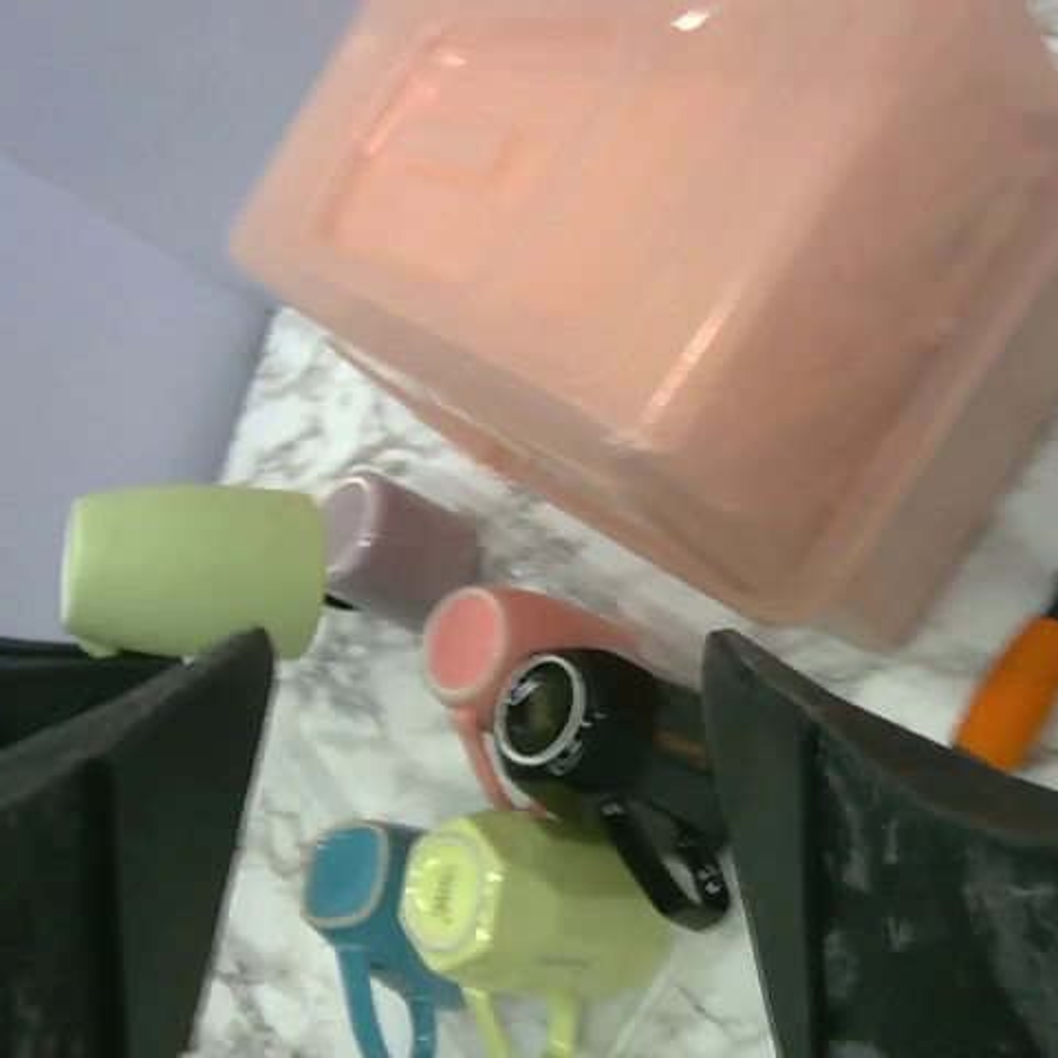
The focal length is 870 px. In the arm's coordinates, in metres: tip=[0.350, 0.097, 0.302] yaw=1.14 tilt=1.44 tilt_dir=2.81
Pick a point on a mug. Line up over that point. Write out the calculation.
Mug: pixel (192, 569)
Going straight down, the gripper lands at: (977, 862)
Gap right in the image: about -0.218 m
Gap up in the image: about 0.117 m
Image right, in the arm's axes = (cos(yaw), sin(yaw)) = (cos(1.14), sin(1.14)) = (0.418, 0.909)
Image up, in the arm's axes = (-sin(yaw), cos(yaw)) = (-0.909, 0.418)
Move = gap right * image right + gap up * image up = -0.218 * (0.418, 0.909) + 0.117 * (-0.909, 0.418) = (-0.197, -0.149) m
Goal = tip + move = (0.350, 0.097) + (-0.197, -0.149) = (0.153, -0.052) m
Length of the move = sqrt((-0.197)^2 + (-0.149)^2) = 0.247 m
Lined up already (within 0.02 m)? 0.247 >= 0.02, so no
